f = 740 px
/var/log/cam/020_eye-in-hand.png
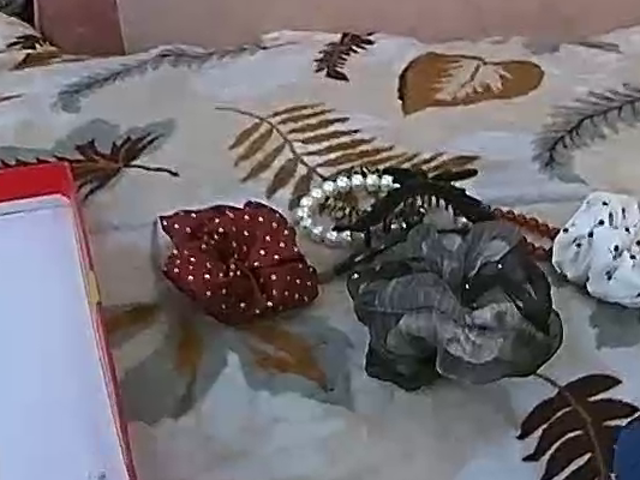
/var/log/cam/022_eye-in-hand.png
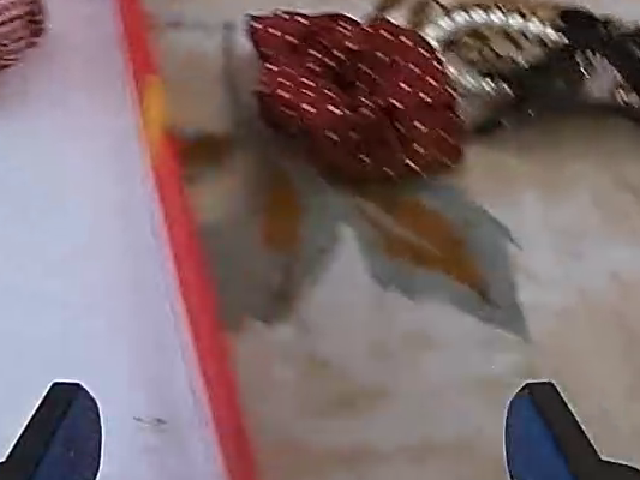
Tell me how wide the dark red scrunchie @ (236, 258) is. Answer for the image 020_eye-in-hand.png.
About 7.0 cm.

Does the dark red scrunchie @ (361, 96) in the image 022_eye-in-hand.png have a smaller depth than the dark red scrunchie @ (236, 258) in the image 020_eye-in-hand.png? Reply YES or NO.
YES.

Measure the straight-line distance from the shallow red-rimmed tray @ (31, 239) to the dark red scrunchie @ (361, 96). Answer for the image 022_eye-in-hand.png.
About 11.4 cm.

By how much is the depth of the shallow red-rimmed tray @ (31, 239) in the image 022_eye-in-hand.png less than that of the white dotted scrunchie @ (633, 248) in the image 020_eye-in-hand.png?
16.5 cm.

